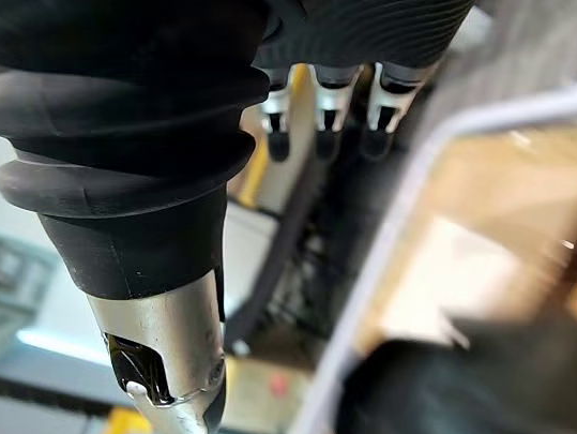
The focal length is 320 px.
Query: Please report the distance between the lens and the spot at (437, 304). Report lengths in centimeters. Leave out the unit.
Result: 21.2
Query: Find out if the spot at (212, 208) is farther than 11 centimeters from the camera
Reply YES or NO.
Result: NO
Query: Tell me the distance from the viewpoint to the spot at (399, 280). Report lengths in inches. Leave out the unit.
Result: 10.3
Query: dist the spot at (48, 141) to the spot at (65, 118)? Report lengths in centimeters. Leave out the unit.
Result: 0.7
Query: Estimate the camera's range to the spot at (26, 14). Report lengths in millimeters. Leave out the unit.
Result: 37
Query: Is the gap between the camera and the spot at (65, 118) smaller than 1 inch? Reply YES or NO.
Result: NO
